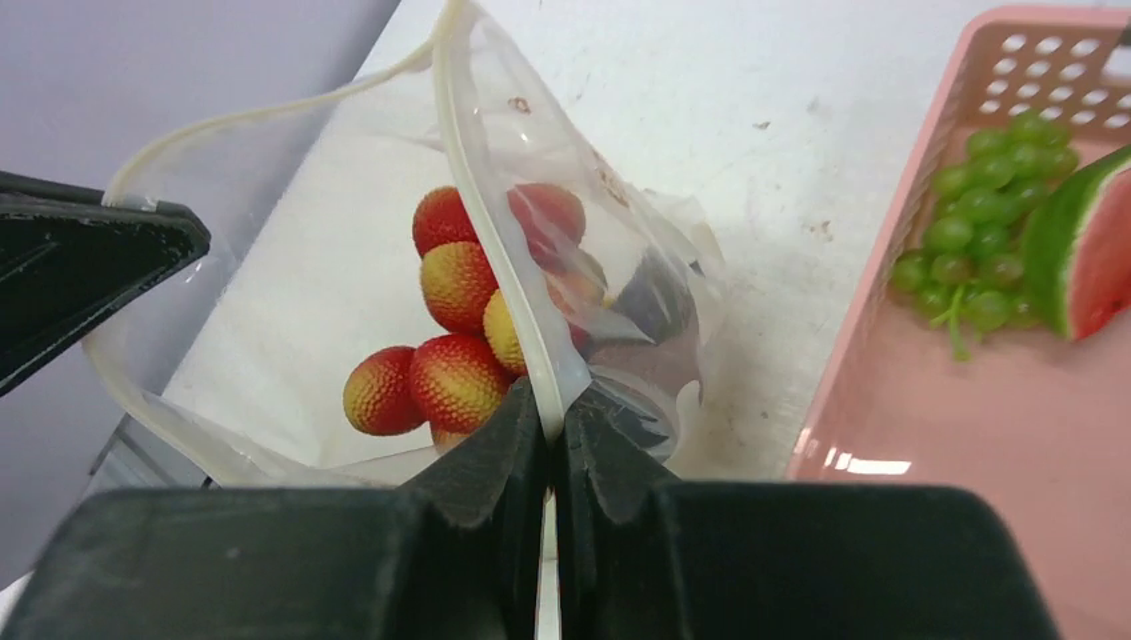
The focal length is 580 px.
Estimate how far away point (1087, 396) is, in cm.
29.2
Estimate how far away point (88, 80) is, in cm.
46.8
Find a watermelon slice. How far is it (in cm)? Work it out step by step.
Position in the image: (1078, 230)
Endpoints: (1076, 174), (1076, 339)
Apparent span = 339 - 174 = 165 px
Physical span ≈ 8.3 cm
Distance from the camera = focal length * physical span / apparent span = 580 * 8.3 / 165 = 29.2 cm
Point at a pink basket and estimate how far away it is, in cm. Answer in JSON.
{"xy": [1007, 426], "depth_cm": 30.1}
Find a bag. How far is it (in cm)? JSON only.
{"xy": [226, 359], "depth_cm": 54.6}
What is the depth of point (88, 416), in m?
0.563
